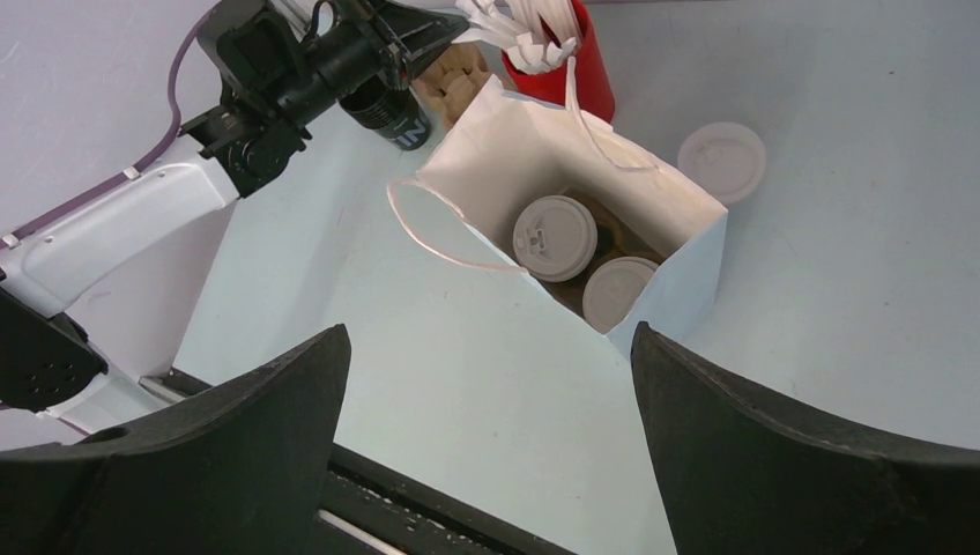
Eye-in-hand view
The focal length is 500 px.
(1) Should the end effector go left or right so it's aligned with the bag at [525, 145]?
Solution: right
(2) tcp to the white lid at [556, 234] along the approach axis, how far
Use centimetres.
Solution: about 28.1cm
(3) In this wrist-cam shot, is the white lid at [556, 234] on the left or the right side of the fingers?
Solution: right
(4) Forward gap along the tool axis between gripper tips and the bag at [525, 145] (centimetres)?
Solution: about 32.1cm
